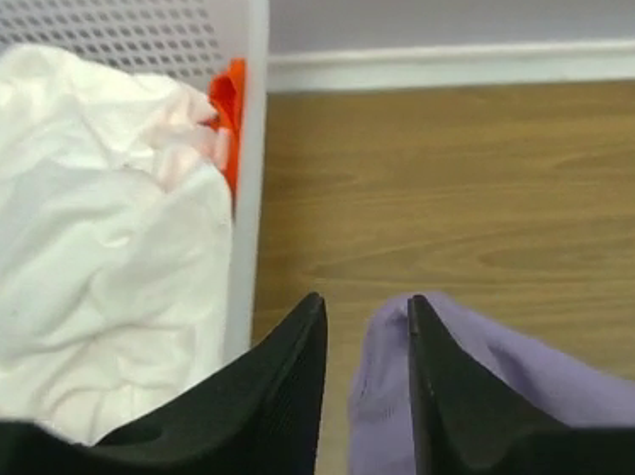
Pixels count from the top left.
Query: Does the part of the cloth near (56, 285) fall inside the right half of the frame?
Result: no
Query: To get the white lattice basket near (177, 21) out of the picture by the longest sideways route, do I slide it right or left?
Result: right
